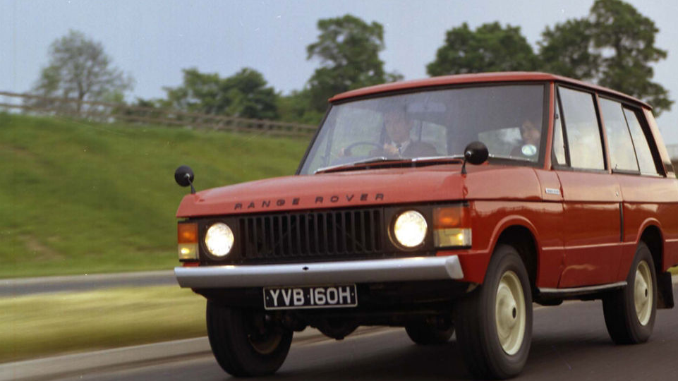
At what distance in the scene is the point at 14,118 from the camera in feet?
133

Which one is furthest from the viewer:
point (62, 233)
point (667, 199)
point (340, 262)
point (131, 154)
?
point (131, 154)

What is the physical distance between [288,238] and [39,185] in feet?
91.5

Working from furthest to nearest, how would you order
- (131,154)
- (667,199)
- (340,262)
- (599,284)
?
(131,154), (667,199), (599,284), (340,262)

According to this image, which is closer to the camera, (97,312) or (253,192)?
(253,192)

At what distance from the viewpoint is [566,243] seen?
26.4 ft

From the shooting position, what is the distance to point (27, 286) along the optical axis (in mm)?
20229

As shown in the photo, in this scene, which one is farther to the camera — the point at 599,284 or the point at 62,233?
the point at 62,233

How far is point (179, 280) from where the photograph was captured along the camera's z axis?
7277mm

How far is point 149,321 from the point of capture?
11.3m

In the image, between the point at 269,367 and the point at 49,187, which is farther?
the point at 49,187

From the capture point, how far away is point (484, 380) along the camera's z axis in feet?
23.6

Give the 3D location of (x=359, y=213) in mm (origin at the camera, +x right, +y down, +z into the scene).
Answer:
(125, 140, 6857)

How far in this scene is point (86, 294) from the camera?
47.9 feet

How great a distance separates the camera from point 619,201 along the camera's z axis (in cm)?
911

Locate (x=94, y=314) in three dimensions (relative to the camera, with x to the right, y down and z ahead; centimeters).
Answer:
(-257, 130, 1188)

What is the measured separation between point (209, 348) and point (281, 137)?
49.0 m

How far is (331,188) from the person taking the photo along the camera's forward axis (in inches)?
276

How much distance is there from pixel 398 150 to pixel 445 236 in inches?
60.0

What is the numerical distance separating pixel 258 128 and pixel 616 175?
4860 centimetres

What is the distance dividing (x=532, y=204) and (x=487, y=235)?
2.52 ft

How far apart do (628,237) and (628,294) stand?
50cm

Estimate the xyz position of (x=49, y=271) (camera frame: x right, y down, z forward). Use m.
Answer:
(-6.43, 1.81, 25.08)
